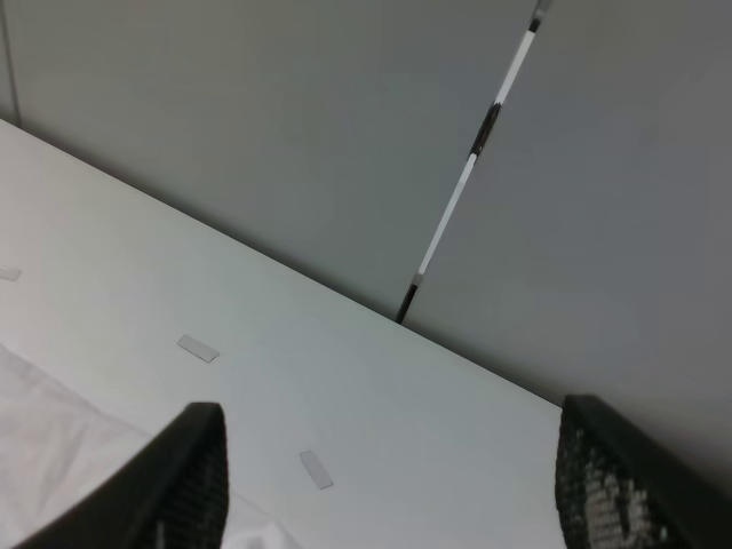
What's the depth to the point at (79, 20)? roughly 55.1 centimetres
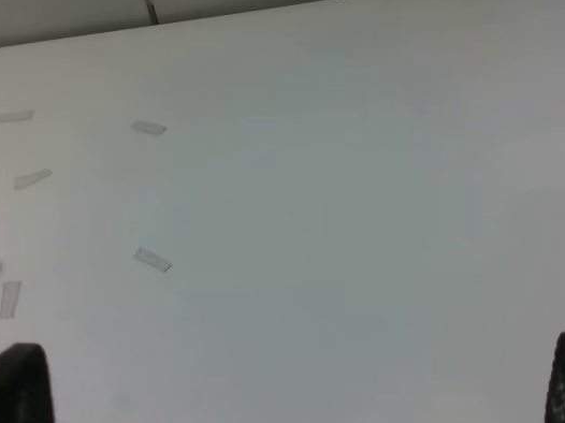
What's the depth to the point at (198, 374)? roughly 41.0 centimetres
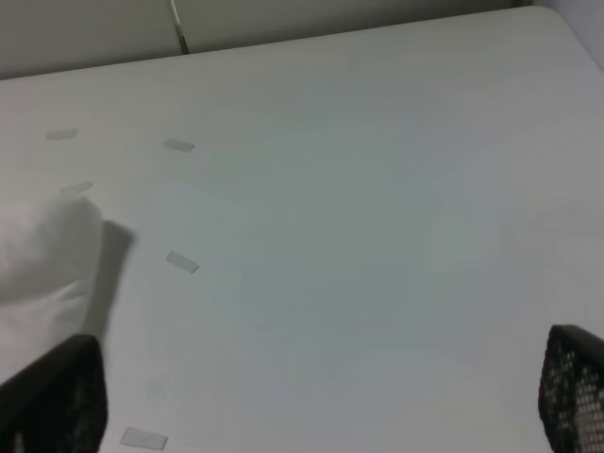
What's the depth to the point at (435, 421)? roughly 36.8 centimetres
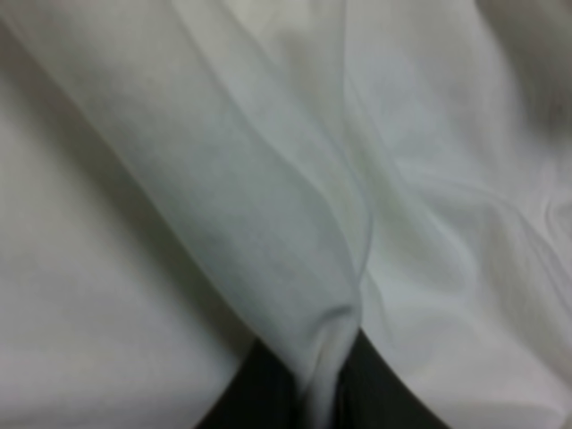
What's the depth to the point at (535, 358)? roughly 18.7 centimetres
